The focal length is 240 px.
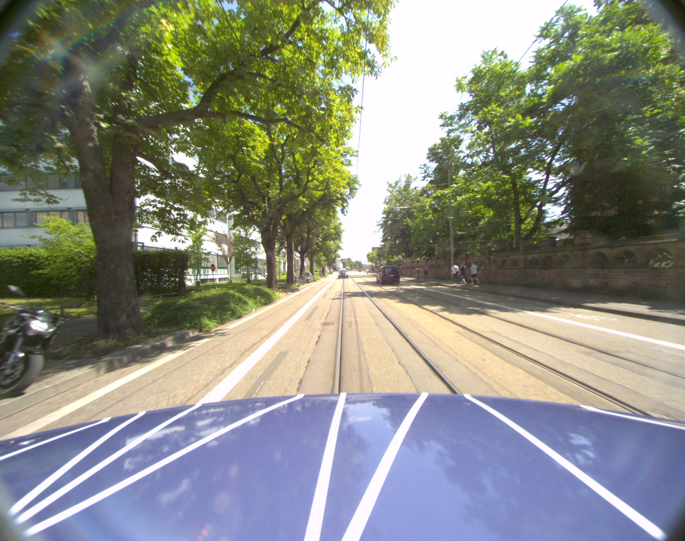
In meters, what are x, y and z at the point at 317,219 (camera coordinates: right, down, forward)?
(-3.02, -6.12, 27.20)

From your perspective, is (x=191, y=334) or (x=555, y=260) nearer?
(x=191, y=334)

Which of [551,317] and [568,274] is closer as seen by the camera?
[551,317]

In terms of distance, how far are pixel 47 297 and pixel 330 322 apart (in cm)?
1844

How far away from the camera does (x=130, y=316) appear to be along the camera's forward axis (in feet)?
17.9

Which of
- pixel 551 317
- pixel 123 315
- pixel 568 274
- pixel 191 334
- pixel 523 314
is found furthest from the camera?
pixel 568 274

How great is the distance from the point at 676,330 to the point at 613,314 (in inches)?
63.1

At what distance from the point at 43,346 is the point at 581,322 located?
39.1 feet

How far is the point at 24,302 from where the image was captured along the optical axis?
43.9 ft

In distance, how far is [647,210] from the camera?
15775 mm

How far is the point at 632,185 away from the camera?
1364 centimetres

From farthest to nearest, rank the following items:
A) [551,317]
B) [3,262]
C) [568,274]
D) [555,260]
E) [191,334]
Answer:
[3,262] → [555,260] → [568,274] → [551,317] → [191,334]

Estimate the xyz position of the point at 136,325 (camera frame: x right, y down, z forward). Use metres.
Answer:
(-4.83, 1.22, 5.59)

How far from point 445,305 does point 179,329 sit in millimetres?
9941

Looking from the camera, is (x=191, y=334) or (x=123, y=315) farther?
(x=191, y=334)

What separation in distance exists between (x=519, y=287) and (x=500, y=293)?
66.4 inches

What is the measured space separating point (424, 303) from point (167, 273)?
1513 centimetres

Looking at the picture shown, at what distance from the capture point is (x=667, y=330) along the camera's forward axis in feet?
20.1

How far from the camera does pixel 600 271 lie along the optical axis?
1018 centimetres

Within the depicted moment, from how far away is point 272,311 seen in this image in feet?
34.1

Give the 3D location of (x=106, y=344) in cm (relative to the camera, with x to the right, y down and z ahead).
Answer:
(-502, 151, 510)

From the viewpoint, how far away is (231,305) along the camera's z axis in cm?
910

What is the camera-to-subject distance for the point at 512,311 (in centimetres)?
890
